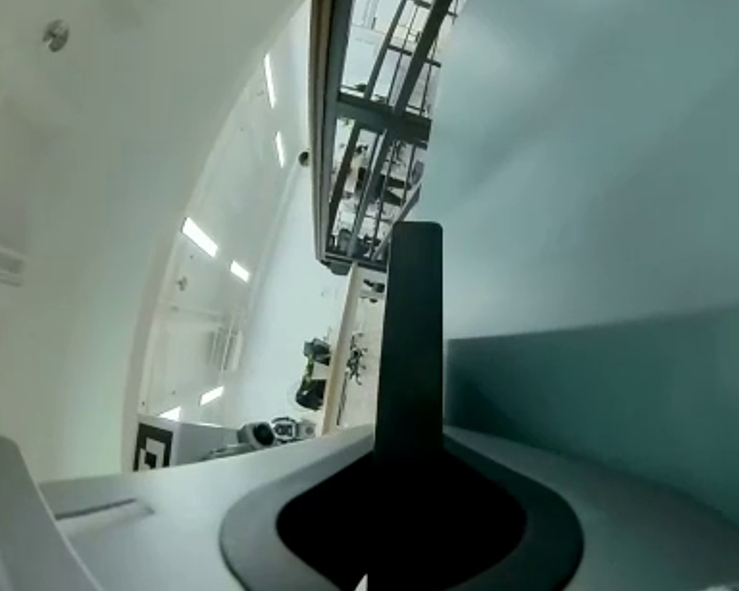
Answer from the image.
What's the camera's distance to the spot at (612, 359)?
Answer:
0.057 m
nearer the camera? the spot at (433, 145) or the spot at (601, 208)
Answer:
the spot at (601, 208)
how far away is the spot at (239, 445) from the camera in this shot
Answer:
0.190 m
